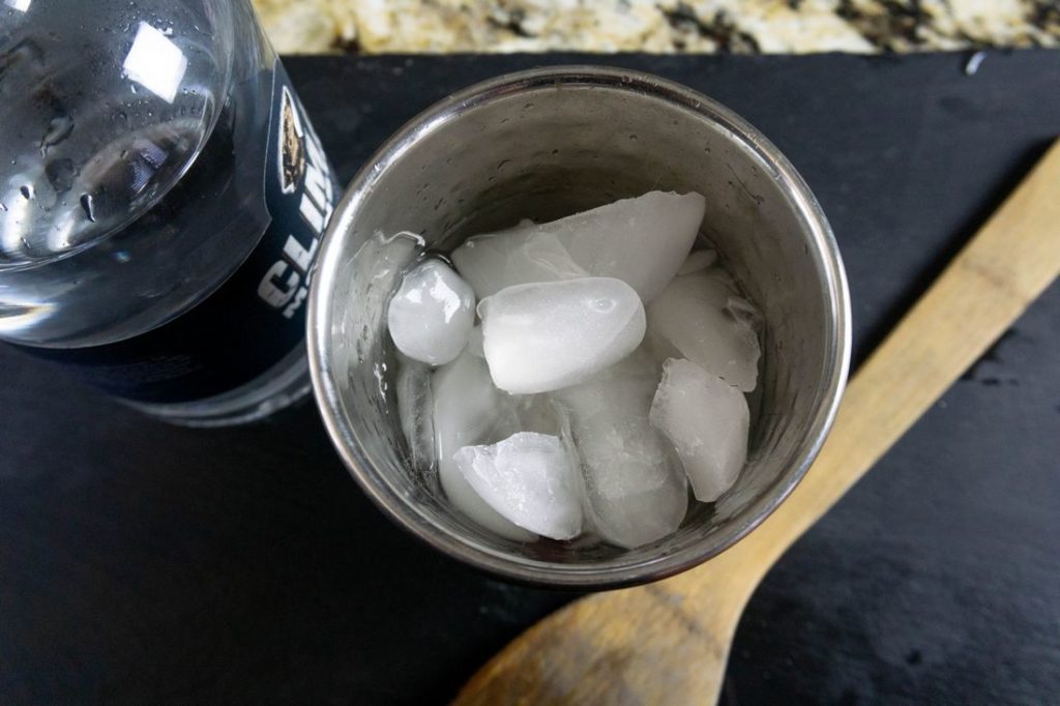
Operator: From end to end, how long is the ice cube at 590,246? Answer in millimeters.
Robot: 40 millimeters
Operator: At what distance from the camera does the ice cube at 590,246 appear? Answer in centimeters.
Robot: 20.4 centimeters
